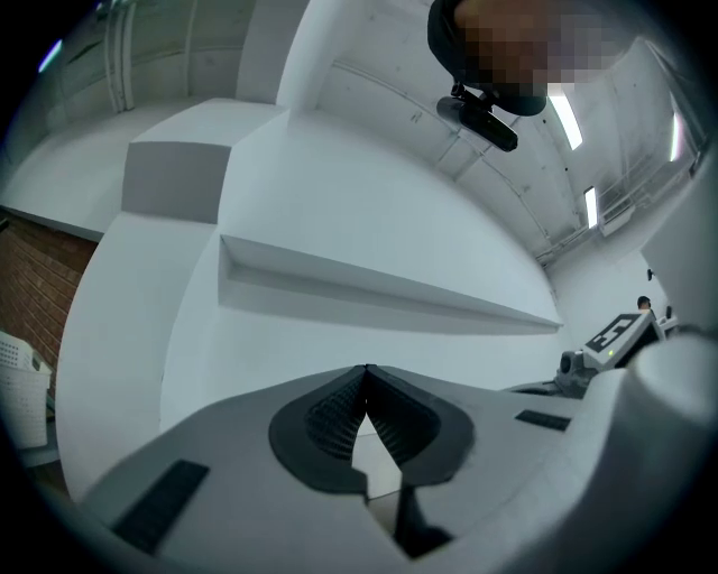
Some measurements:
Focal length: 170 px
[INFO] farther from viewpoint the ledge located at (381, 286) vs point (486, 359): point (486, 359)
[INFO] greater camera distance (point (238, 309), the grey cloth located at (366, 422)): not in view
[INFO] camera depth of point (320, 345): 504 mm
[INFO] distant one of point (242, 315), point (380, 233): point (380, 233)
